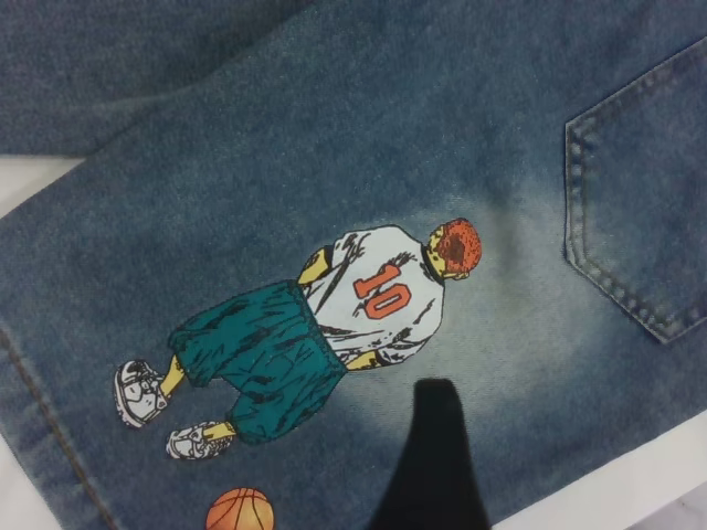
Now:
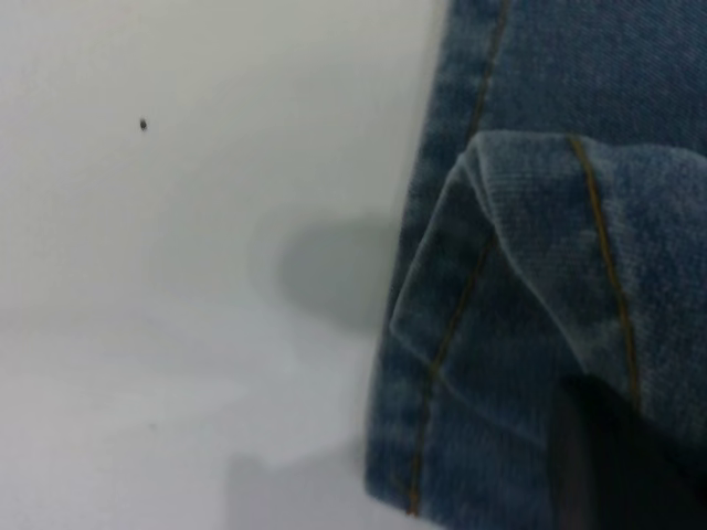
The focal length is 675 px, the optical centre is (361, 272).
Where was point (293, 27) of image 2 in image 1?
out of view
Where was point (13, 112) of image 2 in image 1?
out of view
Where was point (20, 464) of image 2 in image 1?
out of view
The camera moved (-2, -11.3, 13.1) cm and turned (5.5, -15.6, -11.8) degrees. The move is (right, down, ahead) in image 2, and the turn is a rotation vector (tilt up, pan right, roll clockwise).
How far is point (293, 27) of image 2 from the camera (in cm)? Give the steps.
Match in image 1: out of view, so can't triangulate
Depth by eye ≈ 19.3 cm
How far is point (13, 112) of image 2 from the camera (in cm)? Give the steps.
Match in image 1: out of view, so can't triangulate
Depth by eye ≈ 20.4 cm
